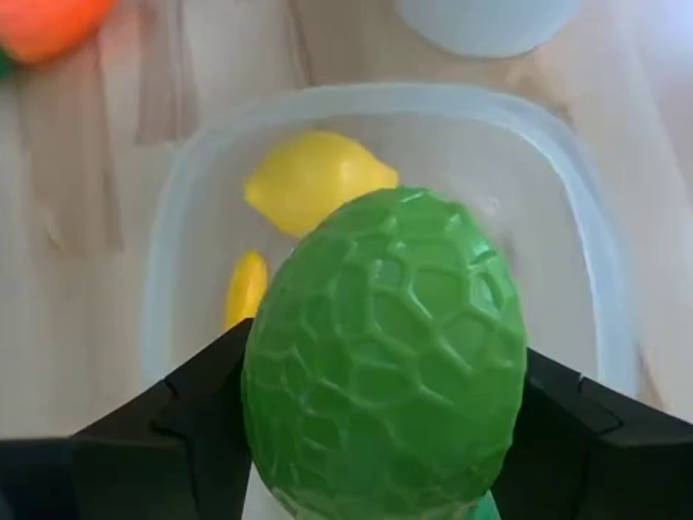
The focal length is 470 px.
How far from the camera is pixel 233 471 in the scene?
0.076 meters

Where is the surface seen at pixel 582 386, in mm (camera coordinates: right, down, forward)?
(37, 20, 76)

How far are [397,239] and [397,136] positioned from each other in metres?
0.157

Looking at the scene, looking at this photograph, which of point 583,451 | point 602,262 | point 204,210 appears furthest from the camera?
point 602,262

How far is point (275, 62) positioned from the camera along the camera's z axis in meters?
0.227

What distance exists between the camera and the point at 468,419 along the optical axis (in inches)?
2.72

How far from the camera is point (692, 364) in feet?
0.704

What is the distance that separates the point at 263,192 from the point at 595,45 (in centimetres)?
18.6

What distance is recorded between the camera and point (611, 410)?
0.068 metres

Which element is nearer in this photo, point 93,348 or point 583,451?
point 583,451

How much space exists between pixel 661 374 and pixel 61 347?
0.266 metres

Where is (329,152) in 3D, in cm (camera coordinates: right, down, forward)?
(-0.6, -4.0, 17.4)

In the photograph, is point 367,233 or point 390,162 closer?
point 367,233

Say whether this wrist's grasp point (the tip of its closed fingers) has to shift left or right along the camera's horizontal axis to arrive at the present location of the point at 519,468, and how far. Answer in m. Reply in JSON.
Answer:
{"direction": "right", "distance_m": 0.023}

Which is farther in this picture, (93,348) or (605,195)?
(605,195)

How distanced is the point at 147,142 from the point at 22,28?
0.225 ft

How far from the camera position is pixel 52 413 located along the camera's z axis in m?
0.195

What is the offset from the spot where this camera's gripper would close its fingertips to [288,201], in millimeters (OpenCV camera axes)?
(-27, -40, 64)

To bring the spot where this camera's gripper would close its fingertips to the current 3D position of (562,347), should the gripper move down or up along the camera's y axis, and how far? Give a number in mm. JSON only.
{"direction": "down", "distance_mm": 20}

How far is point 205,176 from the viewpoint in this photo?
17.2 cm

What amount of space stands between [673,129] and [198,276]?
236 millimetres

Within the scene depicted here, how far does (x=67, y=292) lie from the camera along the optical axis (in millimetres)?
204

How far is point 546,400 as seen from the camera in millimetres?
72

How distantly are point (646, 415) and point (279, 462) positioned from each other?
0.054 m

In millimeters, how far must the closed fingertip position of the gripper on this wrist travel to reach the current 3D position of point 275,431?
40

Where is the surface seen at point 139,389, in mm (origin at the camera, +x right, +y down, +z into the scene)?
(-90, 56, 199)

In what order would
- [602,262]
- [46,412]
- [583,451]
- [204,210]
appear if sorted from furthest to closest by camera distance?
[602,262], [46,412], [204,210], [583,451]
